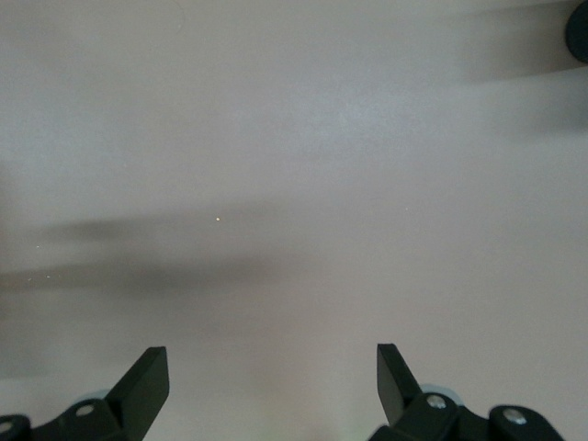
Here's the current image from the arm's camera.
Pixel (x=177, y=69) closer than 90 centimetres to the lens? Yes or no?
Yes
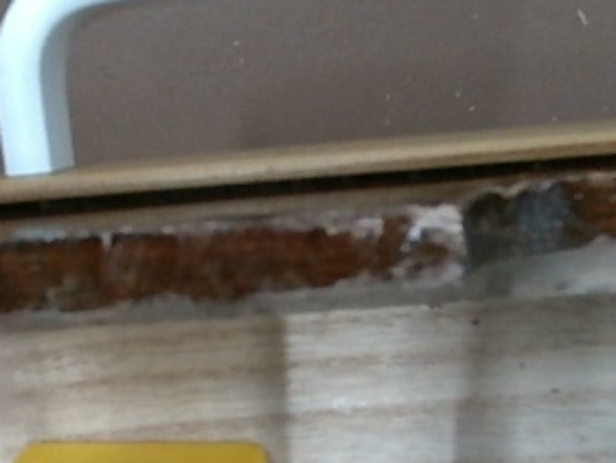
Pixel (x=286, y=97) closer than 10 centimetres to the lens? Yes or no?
No
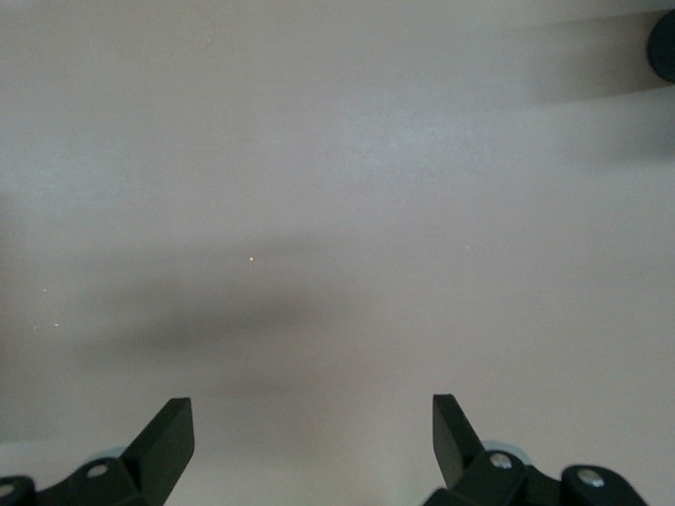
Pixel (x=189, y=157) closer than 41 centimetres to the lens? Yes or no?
No
